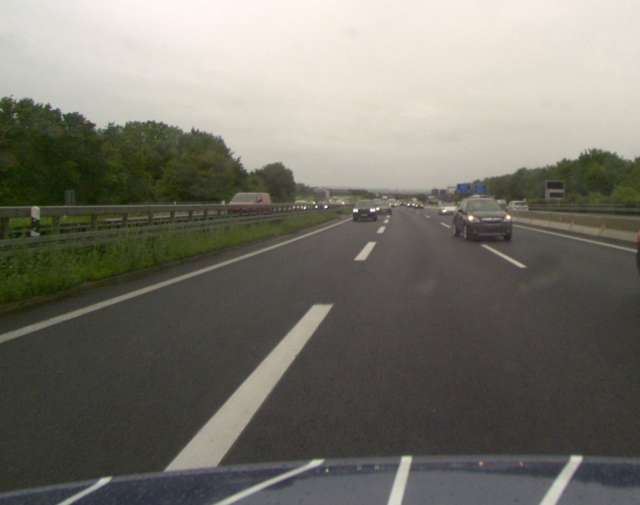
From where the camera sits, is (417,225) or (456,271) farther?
(417,225)

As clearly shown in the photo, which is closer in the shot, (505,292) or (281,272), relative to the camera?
(505,292)

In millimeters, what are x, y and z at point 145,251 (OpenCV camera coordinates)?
(-4200, -94, 13724)

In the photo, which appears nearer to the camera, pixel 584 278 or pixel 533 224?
pixel 584 278

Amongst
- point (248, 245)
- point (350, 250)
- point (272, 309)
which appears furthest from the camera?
point (248, 245)

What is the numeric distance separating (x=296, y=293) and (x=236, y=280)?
8.33 ft

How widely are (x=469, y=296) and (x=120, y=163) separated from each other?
47809 mm

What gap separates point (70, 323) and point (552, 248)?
13.3m

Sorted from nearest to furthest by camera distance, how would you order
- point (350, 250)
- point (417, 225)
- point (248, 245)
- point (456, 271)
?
point (456, 271), point (350, 250), point (248, 245), point (417, 225)

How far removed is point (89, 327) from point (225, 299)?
88.7 inches

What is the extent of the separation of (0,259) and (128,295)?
2.07 meters

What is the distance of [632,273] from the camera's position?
739cm

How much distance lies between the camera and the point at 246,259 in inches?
630

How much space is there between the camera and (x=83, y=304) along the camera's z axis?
9.79 m

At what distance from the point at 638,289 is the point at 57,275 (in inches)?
401

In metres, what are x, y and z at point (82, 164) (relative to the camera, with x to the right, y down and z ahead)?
(-20.91, -8.26, 49.87)

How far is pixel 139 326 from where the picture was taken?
7854mm

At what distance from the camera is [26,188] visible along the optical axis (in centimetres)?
4414

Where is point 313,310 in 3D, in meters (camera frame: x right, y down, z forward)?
(-0.02, 0.90, 8.16)

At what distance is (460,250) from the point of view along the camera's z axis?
16.0 meters

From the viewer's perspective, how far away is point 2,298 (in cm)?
899

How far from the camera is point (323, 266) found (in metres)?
13.4

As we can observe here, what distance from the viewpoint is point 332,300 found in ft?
29.2
